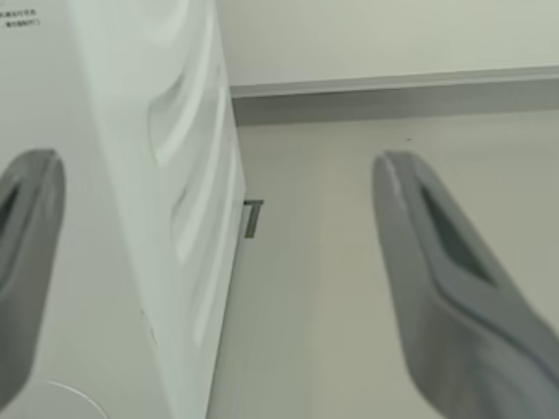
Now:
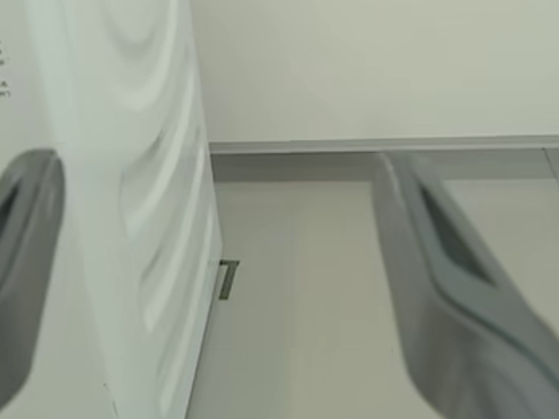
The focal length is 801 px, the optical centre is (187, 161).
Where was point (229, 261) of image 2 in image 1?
[253, 201]
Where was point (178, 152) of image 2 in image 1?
[200, 89]
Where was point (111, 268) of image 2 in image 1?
[142, 198]
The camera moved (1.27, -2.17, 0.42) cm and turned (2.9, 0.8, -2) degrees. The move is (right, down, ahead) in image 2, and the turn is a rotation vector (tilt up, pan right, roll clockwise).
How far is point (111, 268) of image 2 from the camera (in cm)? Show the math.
In image 1: (142, 198)
Lens distortion: small
Without the rotation = (142, 198) rotated by (-2.9, -0.8, 2) degrees = (129, 237)
Disparity in y = 237 - 268 = -31 px
Pixels from centre = 237 - 161 = 76 px
Depth = (focal length * move down - pixels from centre * move ahead) / disparity = (801 * (-2.17) - 76 * 0.42) / (-31) = (-1738.17 - 31.92) / (-31) = -1770.09 / (-31) = 57.1 cm
